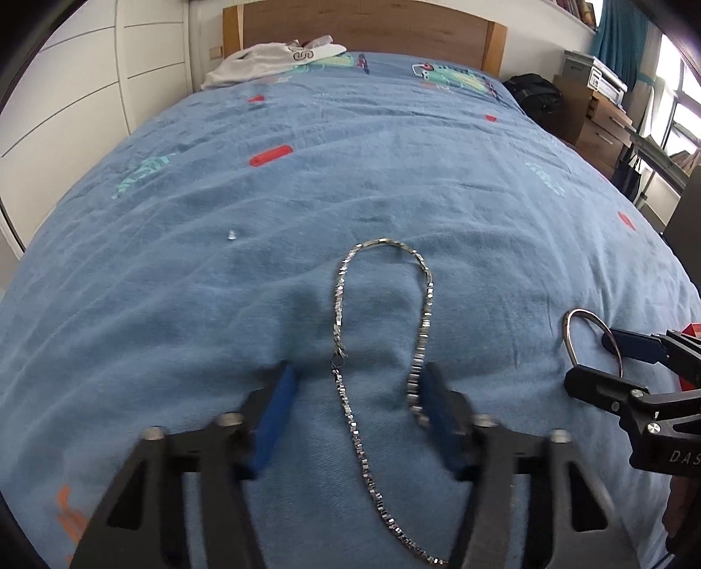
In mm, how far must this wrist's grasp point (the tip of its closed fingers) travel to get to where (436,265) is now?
71

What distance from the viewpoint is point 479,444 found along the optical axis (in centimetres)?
6.6

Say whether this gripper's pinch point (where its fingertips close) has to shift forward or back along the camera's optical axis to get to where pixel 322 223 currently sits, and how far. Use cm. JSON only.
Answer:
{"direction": "forward", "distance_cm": 2.9}

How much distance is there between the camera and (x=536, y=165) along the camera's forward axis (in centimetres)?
30.4

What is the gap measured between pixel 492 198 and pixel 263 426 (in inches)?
9.08

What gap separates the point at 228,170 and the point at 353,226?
0.144m

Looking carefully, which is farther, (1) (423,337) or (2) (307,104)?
(2) (307,104)

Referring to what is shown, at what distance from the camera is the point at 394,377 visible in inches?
4.18

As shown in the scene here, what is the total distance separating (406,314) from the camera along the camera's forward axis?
0.407 feet

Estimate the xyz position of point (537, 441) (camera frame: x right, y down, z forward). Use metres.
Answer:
(0.057, 0.045, 0.062)

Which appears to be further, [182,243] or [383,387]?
[182,243]

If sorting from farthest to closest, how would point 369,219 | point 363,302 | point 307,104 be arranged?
point 307,104 → point 369,219 → point 363,302

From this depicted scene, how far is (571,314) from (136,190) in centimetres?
39.5

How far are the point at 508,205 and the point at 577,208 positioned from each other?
0.149 m

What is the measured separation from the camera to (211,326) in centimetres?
11.3

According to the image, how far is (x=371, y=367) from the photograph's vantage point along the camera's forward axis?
0.108 meters

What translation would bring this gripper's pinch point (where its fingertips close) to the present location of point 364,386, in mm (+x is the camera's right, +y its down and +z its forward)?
(3, 0, -27)

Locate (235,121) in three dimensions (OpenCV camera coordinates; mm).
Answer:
(-183, -267, 313)

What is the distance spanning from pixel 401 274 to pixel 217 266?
100mm

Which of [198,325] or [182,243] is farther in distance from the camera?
[182,243]

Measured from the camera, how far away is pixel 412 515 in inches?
2.92

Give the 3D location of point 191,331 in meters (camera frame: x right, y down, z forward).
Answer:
(-0.078, 0.016, 0.111)

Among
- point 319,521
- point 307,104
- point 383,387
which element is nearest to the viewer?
point 319,521

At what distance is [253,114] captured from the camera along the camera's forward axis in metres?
0.330

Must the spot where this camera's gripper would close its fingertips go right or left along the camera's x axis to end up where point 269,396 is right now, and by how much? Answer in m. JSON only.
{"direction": "left", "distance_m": 0.029}

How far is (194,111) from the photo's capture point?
413 mm

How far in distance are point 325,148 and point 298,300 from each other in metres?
0.184
